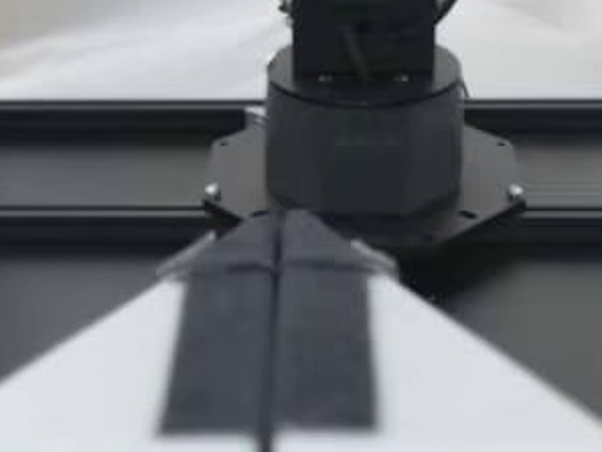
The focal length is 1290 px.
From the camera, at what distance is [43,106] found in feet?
3.203

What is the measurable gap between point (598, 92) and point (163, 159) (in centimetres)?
34.4

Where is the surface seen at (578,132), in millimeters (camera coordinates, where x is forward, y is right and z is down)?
(951, 202, -68)

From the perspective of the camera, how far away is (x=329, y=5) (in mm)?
696

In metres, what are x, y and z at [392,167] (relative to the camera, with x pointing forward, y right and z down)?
(0.739, 0.052, -0.033)

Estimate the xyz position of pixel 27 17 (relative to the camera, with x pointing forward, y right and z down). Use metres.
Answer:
(1.008, -0.214, -0.163)

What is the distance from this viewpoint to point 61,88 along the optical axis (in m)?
1.014

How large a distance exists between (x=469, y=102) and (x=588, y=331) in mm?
284

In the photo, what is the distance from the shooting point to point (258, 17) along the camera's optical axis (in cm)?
105.2

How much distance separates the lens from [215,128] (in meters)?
0.973

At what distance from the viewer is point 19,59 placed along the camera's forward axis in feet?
3.352

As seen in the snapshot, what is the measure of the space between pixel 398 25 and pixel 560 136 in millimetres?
281

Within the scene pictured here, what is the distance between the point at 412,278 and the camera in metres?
0.768

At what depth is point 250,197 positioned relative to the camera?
794mm

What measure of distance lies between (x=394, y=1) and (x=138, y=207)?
230 mm

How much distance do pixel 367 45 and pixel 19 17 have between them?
0.392m

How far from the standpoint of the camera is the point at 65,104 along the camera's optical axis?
0.978m

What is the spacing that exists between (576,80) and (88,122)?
0.380m
